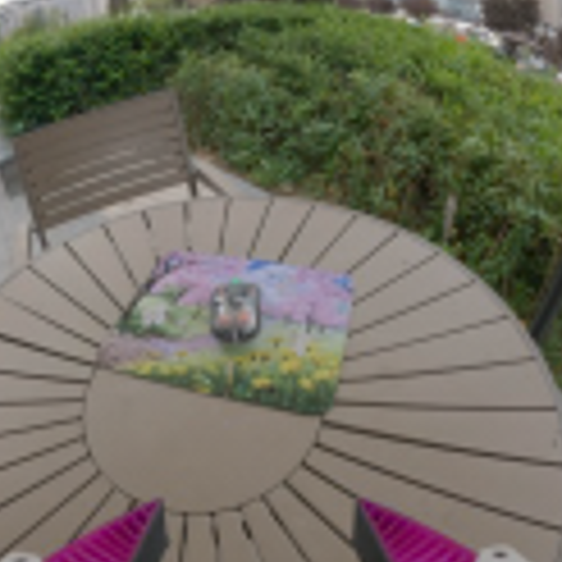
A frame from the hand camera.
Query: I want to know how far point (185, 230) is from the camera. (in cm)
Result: 62.6cm
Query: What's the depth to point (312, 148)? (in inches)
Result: 88.3in
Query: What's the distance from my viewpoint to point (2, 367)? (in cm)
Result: 40.9cm
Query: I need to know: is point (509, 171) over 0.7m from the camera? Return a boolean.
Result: True
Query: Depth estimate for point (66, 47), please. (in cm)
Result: 252.5cm
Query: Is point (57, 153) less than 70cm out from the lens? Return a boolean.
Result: False
